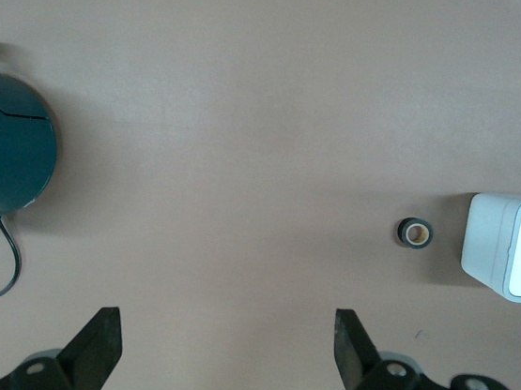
The dark tape roll measures 5.5 centimetres across.
The z-distance from the camera to the dark tape roll is 60.9 centimetres.
